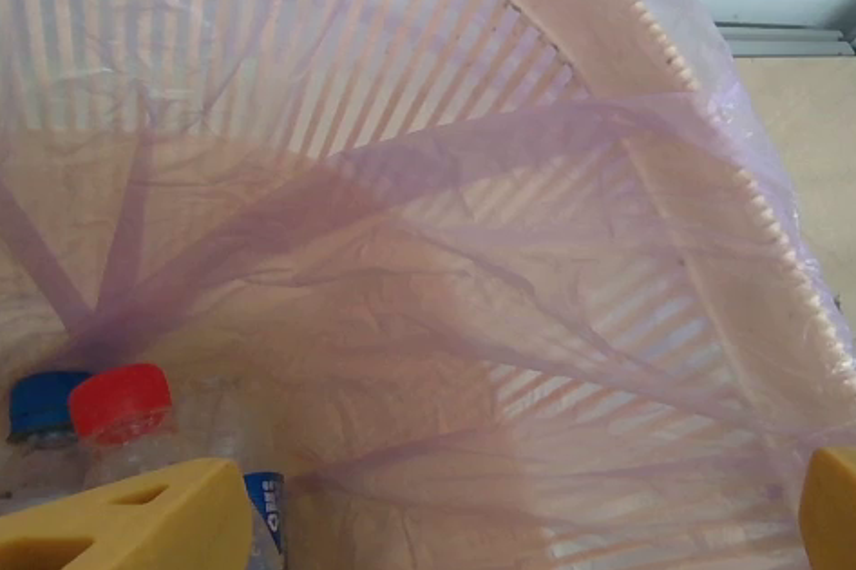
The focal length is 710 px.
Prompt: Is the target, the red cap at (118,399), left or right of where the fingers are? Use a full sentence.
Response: The red cap at (118,399) is positioned to the gripper's left.

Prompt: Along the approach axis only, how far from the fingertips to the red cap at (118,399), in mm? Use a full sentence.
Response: The gripper's remaining advance to be level with the red cap at (118,399) is 128 mm.

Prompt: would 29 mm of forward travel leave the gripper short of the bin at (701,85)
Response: yes

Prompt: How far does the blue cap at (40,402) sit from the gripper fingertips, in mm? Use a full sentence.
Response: Distance from the claw tips to the blue cap at (40,402) is estimated at 261 mm.

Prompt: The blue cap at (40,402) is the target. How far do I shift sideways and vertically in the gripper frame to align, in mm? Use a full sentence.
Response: To center the blue cap at (40,402) on the tool axis, the gripper moves 187 mm left and 111 mm down.

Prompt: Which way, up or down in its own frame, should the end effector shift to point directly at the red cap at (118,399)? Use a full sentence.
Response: For pointing at the red cap at (118,399), the required vertical shift in the end effector's frame is down.

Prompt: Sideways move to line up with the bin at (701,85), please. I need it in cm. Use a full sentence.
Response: The side-to-side move that centers the gripper on the bin at (701,85) is 3.5 cm right.

